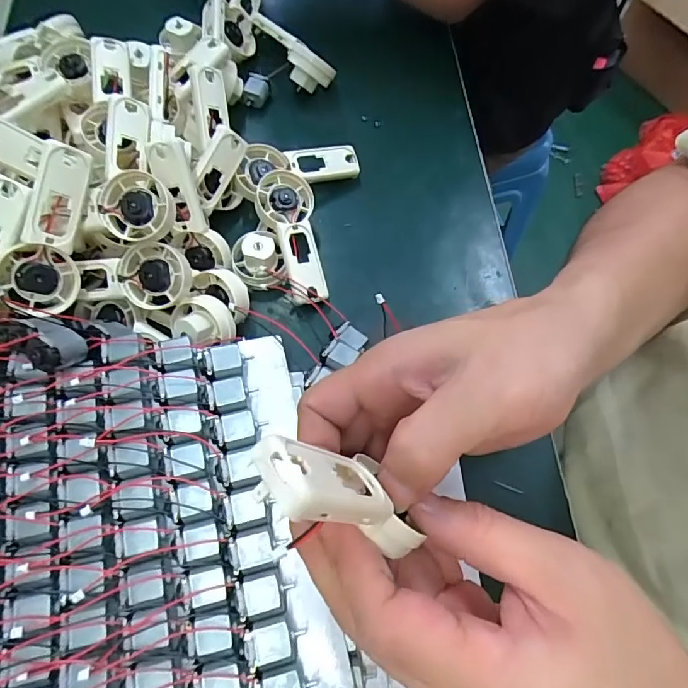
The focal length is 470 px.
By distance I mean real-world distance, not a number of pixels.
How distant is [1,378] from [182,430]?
0.098 m

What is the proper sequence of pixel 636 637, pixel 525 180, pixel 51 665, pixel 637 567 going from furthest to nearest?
1. pixel 525 180
2. pixel 637 567
3. pixel 51 665
4. pixel 636 637

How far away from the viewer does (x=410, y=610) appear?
5.60 inches

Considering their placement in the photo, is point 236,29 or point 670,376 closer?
point 670,376

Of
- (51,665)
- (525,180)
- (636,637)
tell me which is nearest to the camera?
(636,637)

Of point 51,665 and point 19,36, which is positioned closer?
point 51,665

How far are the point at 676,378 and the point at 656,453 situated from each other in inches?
1.99

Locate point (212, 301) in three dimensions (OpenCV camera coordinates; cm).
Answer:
(-8.2, -2.7, 29.1)

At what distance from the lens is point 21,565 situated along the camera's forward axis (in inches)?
8.19

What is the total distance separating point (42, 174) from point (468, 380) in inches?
9.49

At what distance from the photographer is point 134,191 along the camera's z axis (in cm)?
27.2

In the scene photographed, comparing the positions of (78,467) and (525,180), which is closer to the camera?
(78,467)

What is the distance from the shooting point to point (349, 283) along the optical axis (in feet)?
1.103

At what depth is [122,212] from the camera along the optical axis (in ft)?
0.887

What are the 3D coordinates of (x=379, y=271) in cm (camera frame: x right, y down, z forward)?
(2.6, -5.4, 34.3)

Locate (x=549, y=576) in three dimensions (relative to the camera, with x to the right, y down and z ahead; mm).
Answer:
(68, 77, 154)

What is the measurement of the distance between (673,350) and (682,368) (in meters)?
0.011

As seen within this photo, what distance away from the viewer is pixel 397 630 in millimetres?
139

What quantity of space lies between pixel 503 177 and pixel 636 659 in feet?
2.398

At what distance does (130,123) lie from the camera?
0.287 meters

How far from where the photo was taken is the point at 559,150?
1.240 metres

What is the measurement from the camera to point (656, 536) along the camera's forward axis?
28.4 centimetres

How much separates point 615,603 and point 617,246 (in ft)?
0.573
